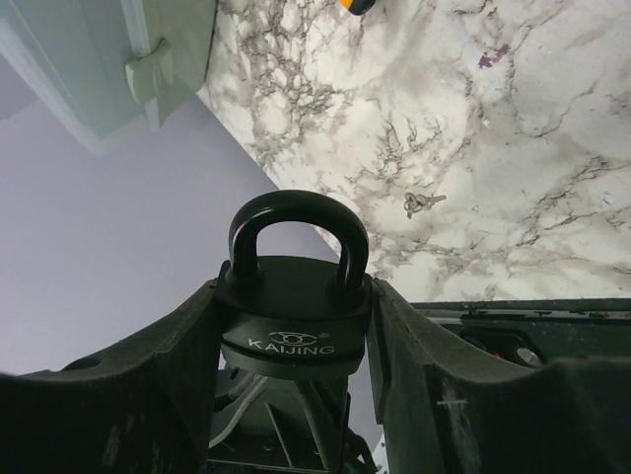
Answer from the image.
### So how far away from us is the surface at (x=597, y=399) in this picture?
0.033 metres from the camera.

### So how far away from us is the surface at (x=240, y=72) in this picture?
0.528 metres from the camera.

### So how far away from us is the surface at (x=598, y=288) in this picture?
0.310 metres from the camera.

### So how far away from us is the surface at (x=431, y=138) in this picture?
0.337 metres from the camera.

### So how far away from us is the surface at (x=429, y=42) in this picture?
0.272 metres from the camera.

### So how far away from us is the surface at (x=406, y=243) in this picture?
0.504 metres from the camera.

